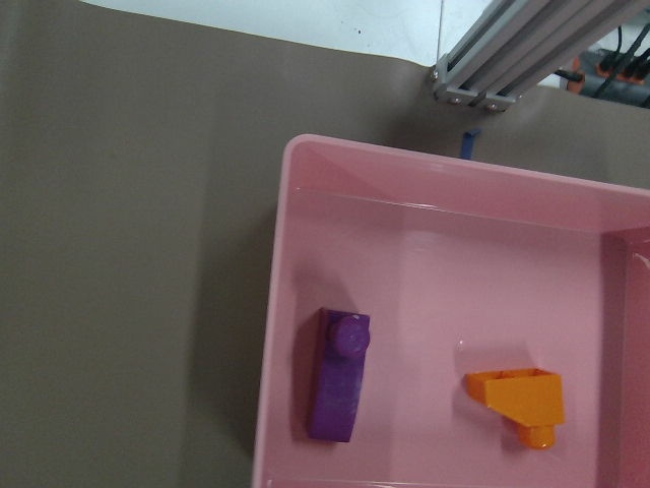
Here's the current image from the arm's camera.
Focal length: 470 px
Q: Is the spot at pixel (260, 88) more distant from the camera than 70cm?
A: No.
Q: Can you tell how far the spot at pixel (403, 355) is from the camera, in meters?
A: 0.374m.
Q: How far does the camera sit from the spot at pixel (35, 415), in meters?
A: 0.329m.
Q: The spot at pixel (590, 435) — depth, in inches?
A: 15.5in.
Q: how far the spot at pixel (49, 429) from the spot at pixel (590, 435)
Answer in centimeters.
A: 42.1cm.
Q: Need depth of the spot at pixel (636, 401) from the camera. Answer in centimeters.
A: 38.9cm.
